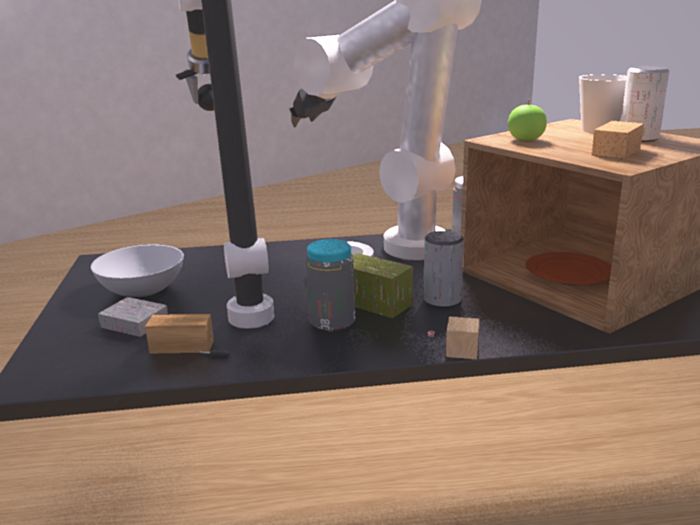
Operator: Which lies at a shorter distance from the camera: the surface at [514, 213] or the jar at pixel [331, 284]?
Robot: the jar at pixel [331, 284]
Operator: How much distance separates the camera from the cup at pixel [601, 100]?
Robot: 121.3cm
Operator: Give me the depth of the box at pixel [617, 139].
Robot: 105.7cm
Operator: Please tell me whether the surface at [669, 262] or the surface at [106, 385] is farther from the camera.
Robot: the surface at [669, 262]
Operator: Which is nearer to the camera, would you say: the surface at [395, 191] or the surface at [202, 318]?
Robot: the surface at [202, 318]
